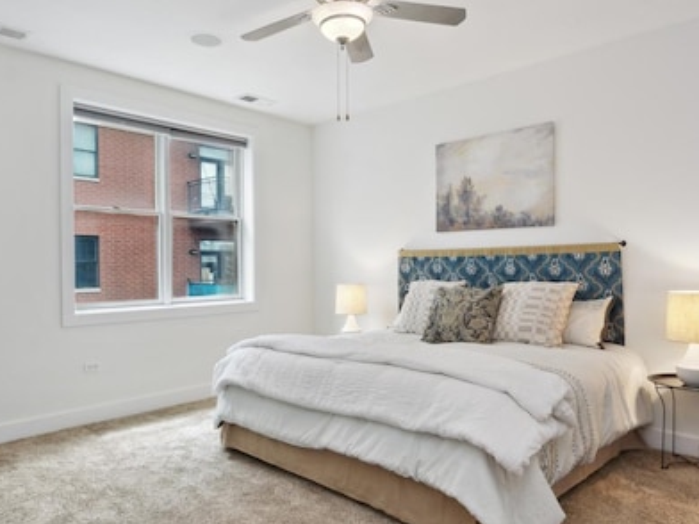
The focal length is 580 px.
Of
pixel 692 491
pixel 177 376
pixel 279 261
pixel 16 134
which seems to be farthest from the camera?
pixel 279 261

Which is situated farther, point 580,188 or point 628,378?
point 580,188

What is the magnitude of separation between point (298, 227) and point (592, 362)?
10.7 feet

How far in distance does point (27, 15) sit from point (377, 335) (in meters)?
3.01

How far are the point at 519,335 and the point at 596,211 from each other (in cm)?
105

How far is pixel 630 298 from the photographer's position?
154 inches

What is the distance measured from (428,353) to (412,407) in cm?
40

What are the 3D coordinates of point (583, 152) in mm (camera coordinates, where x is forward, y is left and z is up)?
(4093, -1620, 770)

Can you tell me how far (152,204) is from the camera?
4.80 metres

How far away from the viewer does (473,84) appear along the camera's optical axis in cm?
465

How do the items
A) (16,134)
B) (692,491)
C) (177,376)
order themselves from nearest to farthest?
(692,491) < (16,134) < (177,376)

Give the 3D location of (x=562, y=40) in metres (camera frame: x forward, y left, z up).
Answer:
(3.81, -1.39, 1.46)

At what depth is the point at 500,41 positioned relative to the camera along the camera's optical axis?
149 inches

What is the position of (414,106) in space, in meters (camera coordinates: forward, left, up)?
(5.06, -0.56, 1.38)

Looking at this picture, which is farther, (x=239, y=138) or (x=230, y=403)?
(x=239, y=138)

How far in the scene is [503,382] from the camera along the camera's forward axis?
256 centimetres

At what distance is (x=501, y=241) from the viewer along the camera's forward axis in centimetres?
454

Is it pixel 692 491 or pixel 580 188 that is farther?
pixel 580 188

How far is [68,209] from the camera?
4.05 m

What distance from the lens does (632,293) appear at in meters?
3.89

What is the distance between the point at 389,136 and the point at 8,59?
122 inches

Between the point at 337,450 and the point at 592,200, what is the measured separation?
2487 mm

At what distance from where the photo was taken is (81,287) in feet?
14.1
